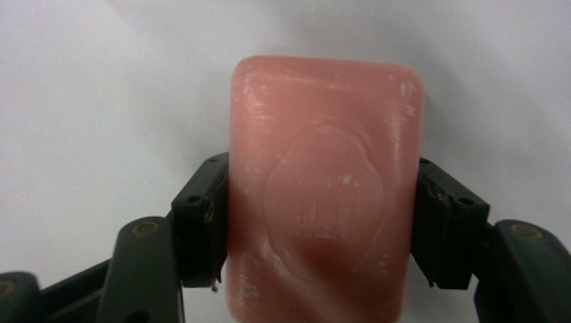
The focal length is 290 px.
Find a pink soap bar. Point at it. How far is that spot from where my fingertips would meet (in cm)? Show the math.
Where the fingertips would meet: pixel (308, 178), depth ≈ 11.2 cm
Pink soap bar: pixel (327, 113), depth ≈ 6.8 cm
Forward = object depth − fingertip depth = 6.8 − 11.2 = -4.4 cm
Right of the fingertips ≈ 0.1 cm
Down from the fingertips ≈ -1.8 cm
Distance = √(forward² + right² + down²) = √((-4.4)² + 0.1² + (-1.8)²) = 4.8 cm
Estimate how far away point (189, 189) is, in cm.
7.2
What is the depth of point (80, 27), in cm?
10.3
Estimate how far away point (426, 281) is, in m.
0.115
